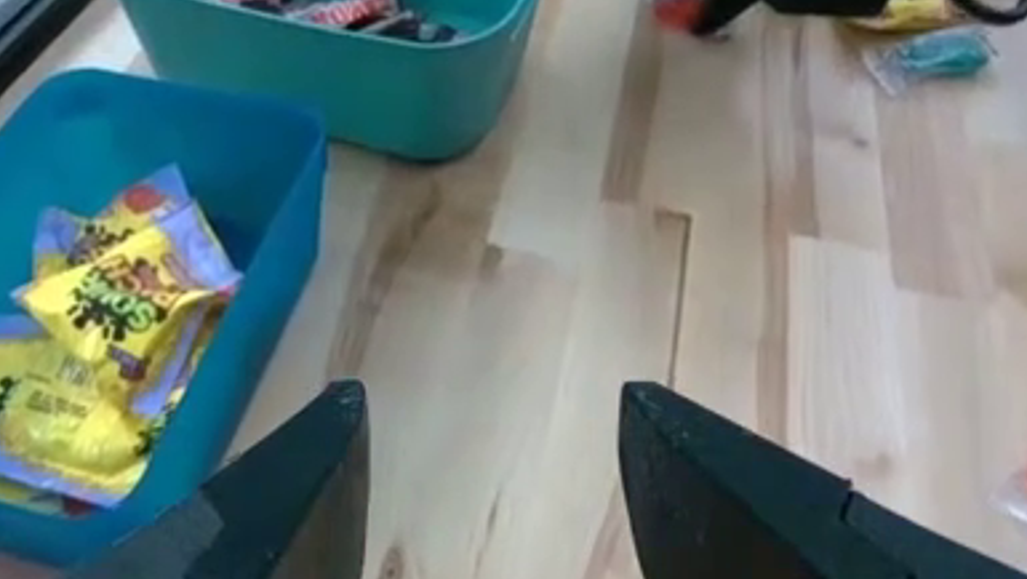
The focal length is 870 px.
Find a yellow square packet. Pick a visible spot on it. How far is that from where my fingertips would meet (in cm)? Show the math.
Where the fingertips would meet: pixel (498, 418), depth ≈ 11.0 cm
Yellow square packet: pixel (76, 236), depth ≈ 35.4 cm
Ahead = object depth - fingertip depth = 35.4 - 11.0 = 24.4 cm
Right of the fingertips ≈ -15.1 cm
Down from the fingertips ≈ -3.2 cm
Straight-line distance = √(ahead² + right² + down²) = √(24.4² + (-15.1)² + (-3.2)²) = 28.9 cm
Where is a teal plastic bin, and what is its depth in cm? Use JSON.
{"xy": [406, 97], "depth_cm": 37.6}
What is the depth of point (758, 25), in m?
0.497
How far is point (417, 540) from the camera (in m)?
0.296
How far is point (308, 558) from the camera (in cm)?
7.1
